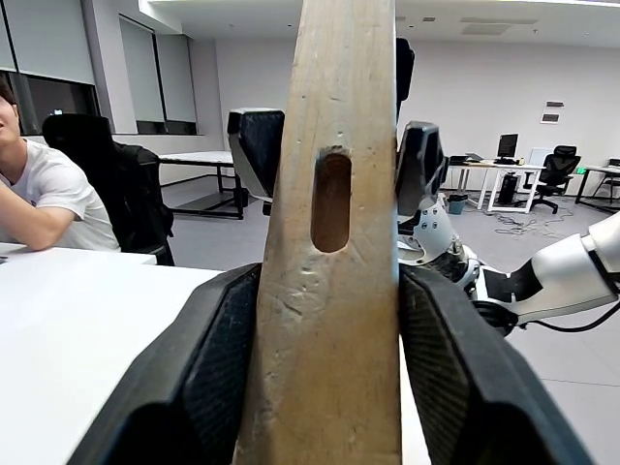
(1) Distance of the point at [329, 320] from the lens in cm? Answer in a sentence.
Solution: It's roughly 7.7cm from the lens.
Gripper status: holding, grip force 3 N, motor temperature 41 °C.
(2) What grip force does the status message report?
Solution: The reported grip force is 3 N.
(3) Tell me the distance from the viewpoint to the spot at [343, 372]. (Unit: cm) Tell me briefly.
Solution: Roughly 7.2cm from the viewpoint.
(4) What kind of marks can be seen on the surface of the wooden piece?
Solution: Small scratches and dents
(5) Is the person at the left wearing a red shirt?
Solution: No, it's white
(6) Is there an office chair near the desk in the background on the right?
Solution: Yes, a black office chair is beside the desk in the background.
